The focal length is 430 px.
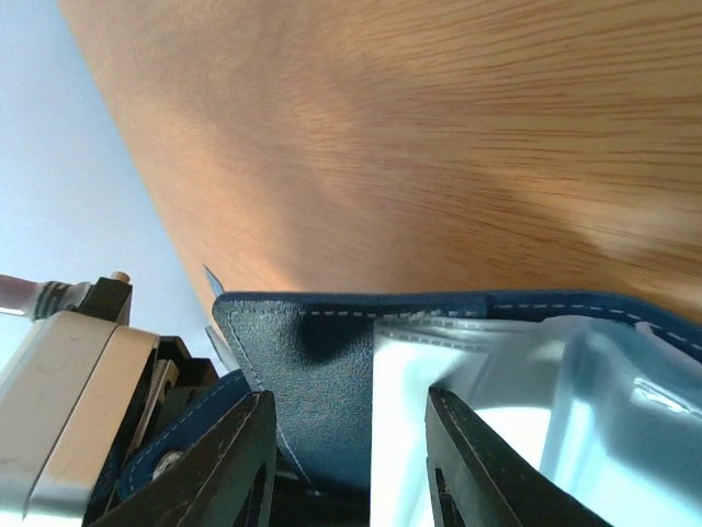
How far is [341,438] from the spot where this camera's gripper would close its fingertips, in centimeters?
3.3

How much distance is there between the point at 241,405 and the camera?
0.270 feet

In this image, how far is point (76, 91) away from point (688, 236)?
0.70m

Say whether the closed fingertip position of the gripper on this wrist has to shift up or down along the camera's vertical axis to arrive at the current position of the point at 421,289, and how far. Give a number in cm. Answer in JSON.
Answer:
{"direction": "up", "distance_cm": 2.5}

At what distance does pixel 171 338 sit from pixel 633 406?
15.1 cm

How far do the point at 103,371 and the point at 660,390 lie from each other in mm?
109

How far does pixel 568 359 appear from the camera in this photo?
3.19 inches

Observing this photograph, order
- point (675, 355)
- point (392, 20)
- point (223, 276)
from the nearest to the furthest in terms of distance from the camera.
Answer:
point (675, 355) → point (392, 20) → point (223, 276)

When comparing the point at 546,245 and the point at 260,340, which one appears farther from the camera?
the point at 260,340

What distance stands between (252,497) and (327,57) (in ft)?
0.34

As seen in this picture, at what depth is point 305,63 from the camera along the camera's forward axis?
4.85 inches

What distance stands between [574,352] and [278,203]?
0.14m

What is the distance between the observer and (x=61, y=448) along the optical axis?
8.5 centimetres

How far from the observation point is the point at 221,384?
14.4 cm

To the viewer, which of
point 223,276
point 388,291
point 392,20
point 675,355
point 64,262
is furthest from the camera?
point 64,262

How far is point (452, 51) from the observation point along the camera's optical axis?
0.262 ft

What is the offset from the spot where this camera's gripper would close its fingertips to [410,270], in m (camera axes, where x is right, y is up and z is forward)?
(0.018, 0.031, 0.031)

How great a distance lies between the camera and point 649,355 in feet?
0.23

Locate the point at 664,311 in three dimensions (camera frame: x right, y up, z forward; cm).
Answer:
(5.1, -0.8, 6.9)

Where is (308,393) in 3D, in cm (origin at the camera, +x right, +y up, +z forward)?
(-1.0, -3.5, 11.5)

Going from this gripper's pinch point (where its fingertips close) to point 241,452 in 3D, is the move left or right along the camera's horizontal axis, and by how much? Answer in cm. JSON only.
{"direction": "left", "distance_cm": 1.8}

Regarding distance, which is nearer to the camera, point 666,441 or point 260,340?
point 666,441

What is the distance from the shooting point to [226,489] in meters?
0.06

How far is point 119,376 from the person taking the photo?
0.322ft

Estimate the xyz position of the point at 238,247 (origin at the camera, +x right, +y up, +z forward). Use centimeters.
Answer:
(-7.4, 0.9, 29.4)

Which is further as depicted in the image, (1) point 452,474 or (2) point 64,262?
(2) point 64,262

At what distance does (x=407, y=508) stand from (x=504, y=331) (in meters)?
0.07
